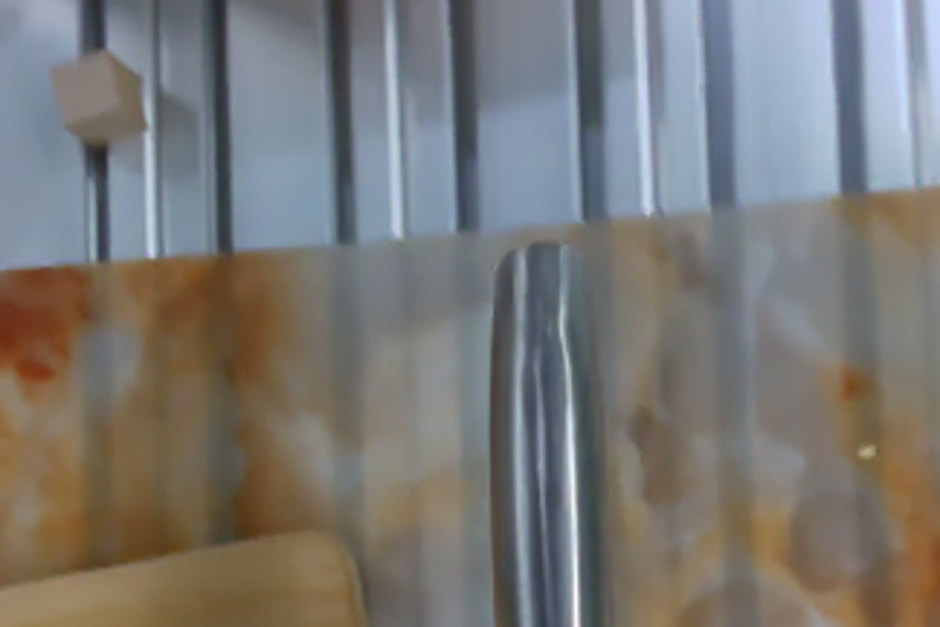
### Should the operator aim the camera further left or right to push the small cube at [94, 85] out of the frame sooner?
right

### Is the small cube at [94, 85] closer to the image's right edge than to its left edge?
no

